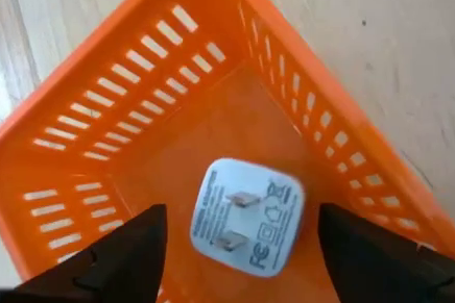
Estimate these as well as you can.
### From the camera's view, to reach the orange tray at (x=80, y=132), which way must the pale plug travel horizontally?
Left.

### The orange tray at (x=80, y=132) is the goal: which vertical direction on screen gets the pale plug there?
Up.

### Is the pale plug too wide to be grasped by fingers that can open only to 20 millimeters? Return a boolean.
True

